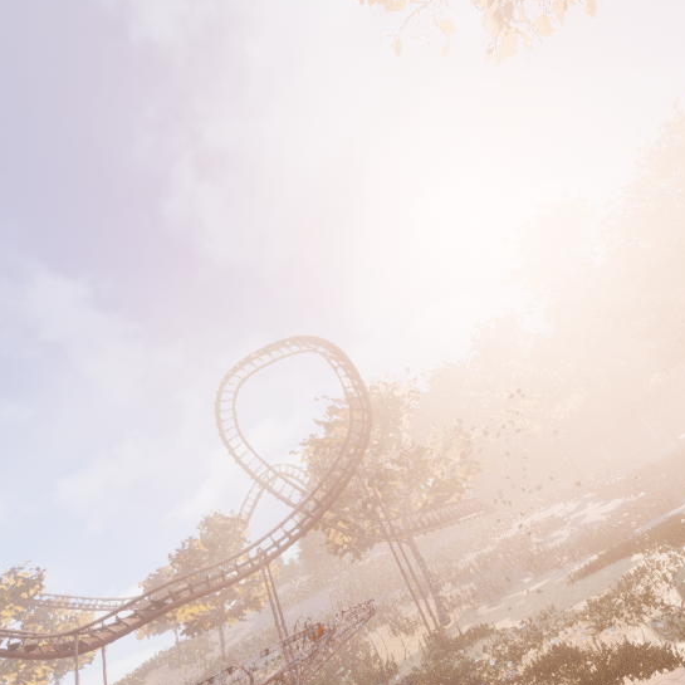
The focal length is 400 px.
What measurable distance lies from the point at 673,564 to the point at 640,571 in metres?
2.40

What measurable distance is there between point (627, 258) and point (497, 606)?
1885 inches

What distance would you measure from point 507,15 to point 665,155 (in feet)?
164

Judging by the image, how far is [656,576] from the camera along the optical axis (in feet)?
45.4

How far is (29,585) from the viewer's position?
4717cm

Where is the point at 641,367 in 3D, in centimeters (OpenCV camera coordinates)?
(4305, 357, 5842)

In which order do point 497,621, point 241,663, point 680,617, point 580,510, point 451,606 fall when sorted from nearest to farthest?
point 680,617
point 497,621
point 451,606
point 580,510
point 241,663

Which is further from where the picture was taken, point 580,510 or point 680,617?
point 580,510

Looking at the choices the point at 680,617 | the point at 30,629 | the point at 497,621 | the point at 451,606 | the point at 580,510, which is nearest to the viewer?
the point at 680,617

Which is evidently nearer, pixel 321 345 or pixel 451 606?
pixel 321 345

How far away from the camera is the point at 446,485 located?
34062 mm

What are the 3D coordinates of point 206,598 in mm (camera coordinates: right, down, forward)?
(-12784, 24083, 38651)

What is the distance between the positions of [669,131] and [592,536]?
192 ft

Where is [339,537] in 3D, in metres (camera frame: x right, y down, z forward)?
(-0.23, 17.02, 35.87)

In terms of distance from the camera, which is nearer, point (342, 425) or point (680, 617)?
point (680, 617)

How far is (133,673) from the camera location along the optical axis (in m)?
60.1

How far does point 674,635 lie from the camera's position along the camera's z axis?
1185 centimetres

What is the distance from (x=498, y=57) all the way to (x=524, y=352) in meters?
52.4

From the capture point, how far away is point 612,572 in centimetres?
2051

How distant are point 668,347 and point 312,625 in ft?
189

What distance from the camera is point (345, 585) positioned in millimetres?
62137

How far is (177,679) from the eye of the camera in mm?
51854

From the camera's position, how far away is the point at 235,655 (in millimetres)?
49331
